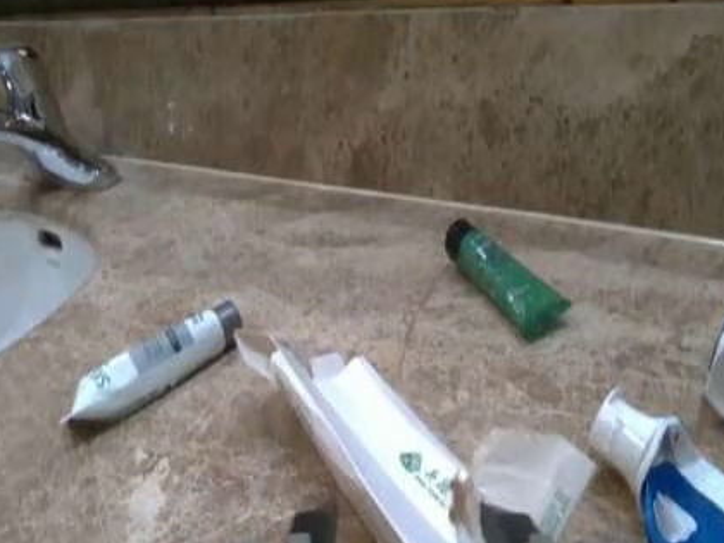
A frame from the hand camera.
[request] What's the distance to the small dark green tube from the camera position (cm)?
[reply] 36.3 cm.
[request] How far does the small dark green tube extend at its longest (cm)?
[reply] 9.6 cm.
